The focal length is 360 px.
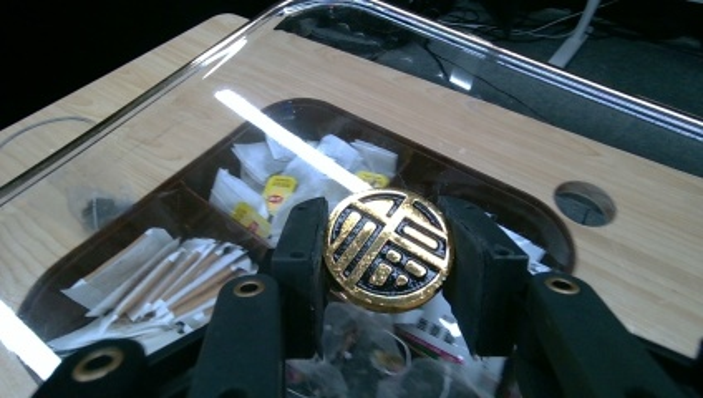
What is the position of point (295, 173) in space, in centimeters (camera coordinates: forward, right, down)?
(27.7, -4.2, -1.9)

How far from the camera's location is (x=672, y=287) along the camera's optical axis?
0.260 meters

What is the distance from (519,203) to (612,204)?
130 mm

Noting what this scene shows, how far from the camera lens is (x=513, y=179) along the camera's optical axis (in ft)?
1.075

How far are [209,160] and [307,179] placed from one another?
0.260ft

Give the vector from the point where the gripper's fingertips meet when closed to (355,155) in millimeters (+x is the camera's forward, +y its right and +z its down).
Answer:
(170, -5, -41)

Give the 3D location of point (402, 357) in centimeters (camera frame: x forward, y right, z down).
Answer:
(18.7, 2.7, 8.2)

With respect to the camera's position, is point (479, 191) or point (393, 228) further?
point (479, 191)

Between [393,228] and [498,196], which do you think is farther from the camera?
[498,196]

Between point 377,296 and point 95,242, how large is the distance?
222mm

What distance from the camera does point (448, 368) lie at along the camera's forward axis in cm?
17.9

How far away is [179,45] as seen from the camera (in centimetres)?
49.2

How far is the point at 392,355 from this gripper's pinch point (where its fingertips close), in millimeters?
106

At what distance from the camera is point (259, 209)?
262mm

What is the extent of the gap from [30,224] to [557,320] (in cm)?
40.3

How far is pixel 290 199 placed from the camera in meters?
0.254

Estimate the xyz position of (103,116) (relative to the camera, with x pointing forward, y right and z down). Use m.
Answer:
(0.402, -0.278, -0.092)

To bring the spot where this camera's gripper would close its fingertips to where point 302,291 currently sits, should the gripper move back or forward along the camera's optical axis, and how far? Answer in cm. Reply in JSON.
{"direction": "back", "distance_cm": 4.0}

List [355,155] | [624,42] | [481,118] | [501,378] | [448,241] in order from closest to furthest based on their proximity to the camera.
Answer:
[448,241]
[501,378]
[355,155]
[481,118]
[624,42]

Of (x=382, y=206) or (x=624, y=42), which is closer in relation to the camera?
(x=382, y=206)

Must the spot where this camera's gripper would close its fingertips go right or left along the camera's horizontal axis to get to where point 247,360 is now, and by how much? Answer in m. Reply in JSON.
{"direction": "left", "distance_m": 0.023}

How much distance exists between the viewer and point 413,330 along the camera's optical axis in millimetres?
209

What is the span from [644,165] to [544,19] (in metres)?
1.766

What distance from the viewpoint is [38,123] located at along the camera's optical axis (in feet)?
1.306

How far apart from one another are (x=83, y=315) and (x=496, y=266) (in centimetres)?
25.3

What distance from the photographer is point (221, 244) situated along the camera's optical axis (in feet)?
0.837

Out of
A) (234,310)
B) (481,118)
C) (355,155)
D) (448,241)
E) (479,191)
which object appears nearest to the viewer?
(234,310)
